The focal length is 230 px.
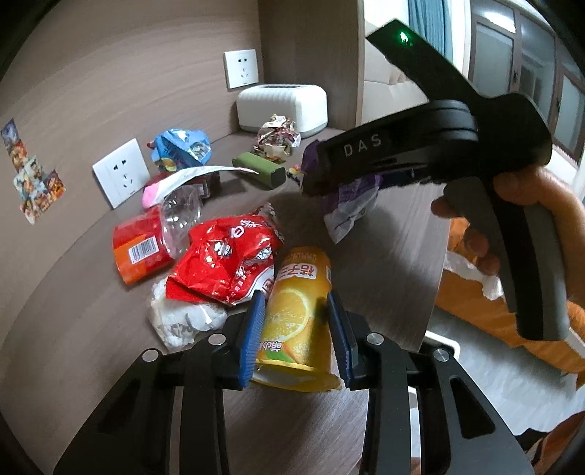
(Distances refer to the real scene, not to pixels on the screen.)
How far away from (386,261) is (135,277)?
0.226 m

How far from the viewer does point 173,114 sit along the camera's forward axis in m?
0.301

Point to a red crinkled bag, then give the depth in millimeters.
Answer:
[227,256], 134 millimeters

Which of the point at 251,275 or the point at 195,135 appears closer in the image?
the point at 251,275

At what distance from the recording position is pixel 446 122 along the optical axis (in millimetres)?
62

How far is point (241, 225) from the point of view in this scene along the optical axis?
0.143 meters

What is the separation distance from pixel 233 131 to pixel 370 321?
0.452 metres

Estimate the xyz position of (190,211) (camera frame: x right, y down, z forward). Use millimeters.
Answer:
(-108, -35, 219)

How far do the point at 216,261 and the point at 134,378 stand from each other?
8.8 centimetres

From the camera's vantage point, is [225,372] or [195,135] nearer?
[225,372]

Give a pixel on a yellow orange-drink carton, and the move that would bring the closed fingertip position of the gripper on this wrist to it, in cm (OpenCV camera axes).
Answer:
(298, 311), offset (0.3, -0.1, -1.9)

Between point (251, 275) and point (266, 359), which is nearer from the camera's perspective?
point (266, 359)

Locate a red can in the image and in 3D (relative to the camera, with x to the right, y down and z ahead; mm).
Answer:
(139, 249), at (-133, 4, 162)

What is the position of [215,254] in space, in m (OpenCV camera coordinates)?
(-0.048, 0.006, 0.133)

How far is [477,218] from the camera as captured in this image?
0.092 m

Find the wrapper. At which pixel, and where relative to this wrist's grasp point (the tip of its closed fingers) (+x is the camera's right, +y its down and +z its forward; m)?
(351,205), offset (0.044, -0.064, 0.033)

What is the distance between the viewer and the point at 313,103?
0.341 m

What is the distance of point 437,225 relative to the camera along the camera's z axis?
215 millimetres

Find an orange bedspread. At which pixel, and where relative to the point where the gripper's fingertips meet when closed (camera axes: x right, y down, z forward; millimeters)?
(475, 303), offset (742, 207, 532)

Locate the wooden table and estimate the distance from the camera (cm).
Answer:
[384, 270], 18.1 cm

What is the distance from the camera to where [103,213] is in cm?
26.8

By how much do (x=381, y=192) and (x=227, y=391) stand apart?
0.261m

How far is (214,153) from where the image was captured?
0.365 m
